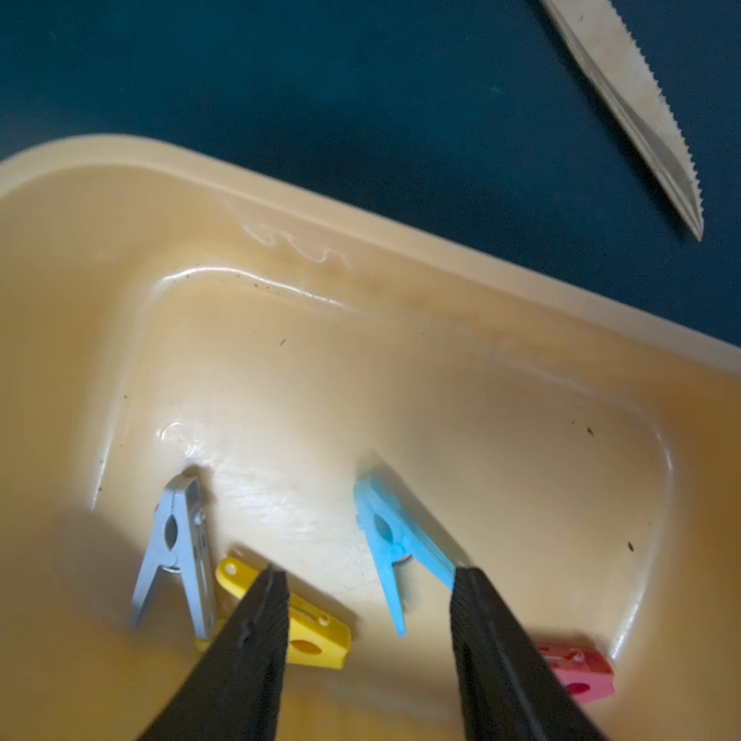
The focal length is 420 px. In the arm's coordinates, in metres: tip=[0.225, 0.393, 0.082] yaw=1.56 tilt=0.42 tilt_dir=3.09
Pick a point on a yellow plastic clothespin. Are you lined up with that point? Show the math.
Yellow plastic clothespin: at (320, 636)
Where the gripper would land: (364, 499)
Error right in the picture: about -0.016 m
Error up in the picture: about -0.047 m
Picture right, in the arm's axes = (cos(yaw), sin(yaw)) = (cos(1.56), sin(1.56)) = (0.011, 1.000)
Picture up, in the arm's axes = (-sin(yaw), cos(yaw)) = (-1.000, 0.011)
Move = error right * picture right + error up * picture up = -0.016 * (0.011, 1.000) + (-0.047) * (-1.000, 0.011) = (0.047, -0.017) m
New position = tip + move = (0.225, 0.393) + (0.047, -0.017) = (0.272, 0.376) m
Length of the move = sqrt(0.047^2 + (-0.017)^2) = 0.050 m
Lined up (within 0.02 m)? 0.050 >= 0.02, so no
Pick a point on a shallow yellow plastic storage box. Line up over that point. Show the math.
Shallow yellow plastic storage box: at (152, 315)
Where the gripper would land: (364, 499)
Error right in the picture: about -0.081 m
Error up in the picture: about 0.065 m
Picture right, in the arm's axes = (cos(yaw), sin(yaw)) = (cos(1.56), sin(1.56)) = (0.011, 1.000)
Picture up, in the arm's axes = (-sin(yaw), cos(yaw)) = (-1.000, 0.011)
Move = error right * picture right + error up * picture up = -0.081 * (0.011, 1.000) + 0.065 * (-1.000, 0.011) = (-0.066, -0.080) m
New position = tip + move = (0.225, 0.393) + (-0.066, -0.080) = (0.159, 0.313) m
Length of the move = sqrt((-0.066)^2 + (-0.080)^2) = 0.104 m
Lined up before the move (within 0.02 m)? 0.104 >= 0.02, so no
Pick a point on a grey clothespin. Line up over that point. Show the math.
Grey clothespin: at (176, 551)
Where the gripper would land: (364, 499)
Error right in the picture: about -0.069 m
Error up in the picture: about -0.016 m
Picture right, in the arm's axes = (cos(yaw), sin(yaw)) = (cos(1.56), sin(1.56)) = (0.011, 1.000)
Picture up, in the arm's axes = (-sin(yaw), cos(yaw)) = (-1.000, 0.011)
Move = error right * picture right + error up * picture up = -0.069 * (0.011, 1.000) + (-0.016) * (-1.000, 0.011) = (0.015, -0.069) m
New position = tip + move = (0.225, 0.393) + (0.015, -0.069) = (0.240, 0.324) m
Length of the move = sqrt(0.015^2 + (-0.069)^2) = 0.071 m
Lined up before the move (within 0.02 m)? 0.071 >= 0.02, so no
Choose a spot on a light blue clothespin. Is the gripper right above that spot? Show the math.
Light blue clothespin: at (394, 536)
Where the gripper would land: (364, 499)
Error right in the picture: about 0.012 m
Error up in the picture: about -0.013 m
Picture right, in the arm's axes = (cos(yaw), sin(yaw)) = (cos(1.56), sin(1.56)) = (0.011, 1.000)
Picture up, in the arm's axes = (-sin(yaw), cos(yaw)) = (-1.000, 0.011)
Move = error right * picture right + error up * picture up = 0.012 * (0.011, 1.000) + (-0.013) * (-1.000, 0.011) = (0.013, 0.012) m
New position = tip + move = (0.225, 0.393) + (0.013, 0.012) = (0.238, 0.405) m
Length of the move = sqrt(0.013^2 + 0.012^2) = 0.018 m
Lined up (within 0.02 m)? 0.018 < 0.02, so yes
